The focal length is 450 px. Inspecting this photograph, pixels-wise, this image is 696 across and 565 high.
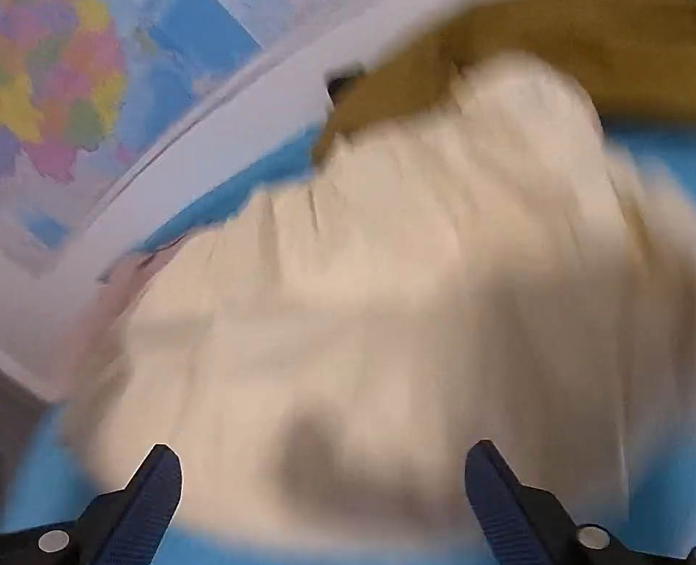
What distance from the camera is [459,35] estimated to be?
12.78 inches

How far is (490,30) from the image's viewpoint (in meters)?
0.306

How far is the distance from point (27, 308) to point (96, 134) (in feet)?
2.187

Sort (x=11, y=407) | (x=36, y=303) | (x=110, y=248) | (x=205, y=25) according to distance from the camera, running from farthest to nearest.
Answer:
(x=11, y=407), (x=36, y=303), (x=110, y=248), (x=205, y=25)

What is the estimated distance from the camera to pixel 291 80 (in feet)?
1.426

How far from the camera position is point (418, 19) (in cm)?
36.0

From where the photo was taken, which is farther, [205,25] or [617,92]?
[205,25]

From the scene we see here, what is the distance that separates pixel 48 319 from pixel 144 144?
0.687 m

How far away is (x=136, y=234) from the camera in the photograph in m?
0.660

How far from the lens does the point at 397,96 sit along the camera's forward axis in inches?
11.95

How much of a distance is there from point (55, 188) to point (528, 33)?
69.0 centimetres

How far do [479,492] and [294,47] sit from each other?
1.408 feet

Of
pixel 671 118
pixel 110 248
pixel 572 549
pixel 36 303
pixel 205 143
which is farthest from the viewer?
pixel 36 303

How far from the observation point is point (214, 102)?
0.466 m

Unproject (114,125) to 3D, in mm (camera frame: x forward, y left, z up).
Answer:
(507, 300, 215)

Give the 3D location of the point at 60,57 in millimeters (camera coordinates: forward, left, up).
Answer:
(434, 357, 302)

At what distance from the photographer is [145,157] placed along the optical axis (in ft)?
1.775

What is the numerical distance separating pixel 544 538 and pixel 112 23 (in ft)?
1.854

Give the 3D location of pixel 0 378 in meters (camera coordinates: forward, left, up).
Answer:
(1.190, 1.209, -0.301)

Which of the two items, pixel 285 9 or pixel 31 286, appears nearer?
pixel 285 9

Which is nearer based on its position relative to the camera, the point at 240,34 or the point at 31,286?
the point at 240,34

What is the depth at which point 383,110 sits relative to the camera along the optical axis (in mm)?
306

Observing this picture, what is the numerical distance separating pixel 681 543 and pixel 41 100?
75.0cm
